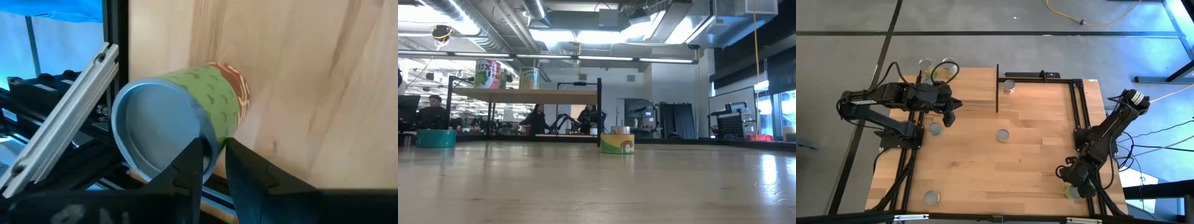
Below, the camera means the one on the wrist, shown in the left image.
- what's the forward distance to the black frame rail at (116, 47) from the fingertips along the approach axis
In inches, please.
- Something like 4.6 inches.
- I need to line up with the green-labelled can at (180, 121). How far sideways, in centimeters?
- 2.0 centimeters left, roughly.
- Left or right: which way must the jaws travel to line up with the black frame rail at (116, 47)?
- I'd say left.
